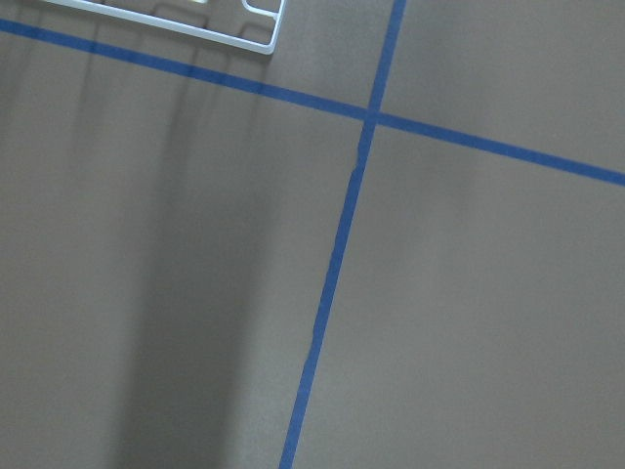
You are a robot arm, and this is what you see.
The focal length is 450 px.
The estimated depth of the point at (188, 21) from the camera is 365 millimeters.
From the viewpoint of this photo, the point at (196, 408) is 362 millimeters away.
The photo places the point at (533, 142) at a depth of 369 millimeters.
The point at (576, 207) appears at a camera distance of 369 millimeters.
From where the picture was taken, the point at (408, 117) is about 368 millimeters away.
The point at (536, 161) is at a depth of 369 millimeters.
